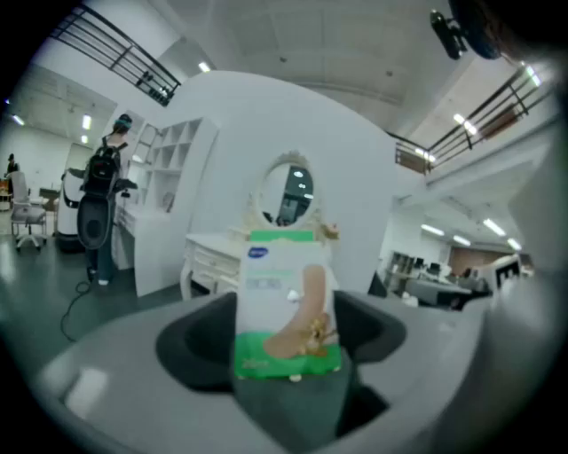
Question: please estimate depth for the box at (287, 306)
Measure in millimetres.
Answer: 80

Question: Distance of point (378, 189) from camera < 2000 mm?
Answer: yes

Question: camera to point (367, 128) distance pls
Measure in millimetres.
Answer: 974

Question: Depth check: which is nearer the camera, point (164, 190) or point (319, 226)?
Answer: point (319, 226)

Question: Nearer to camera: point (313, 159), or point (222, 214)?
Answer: point (313, 159)

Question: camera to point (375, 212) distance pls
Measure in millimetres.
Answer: 960

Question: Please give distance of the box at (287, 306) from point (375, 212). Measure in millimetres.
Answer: 1163

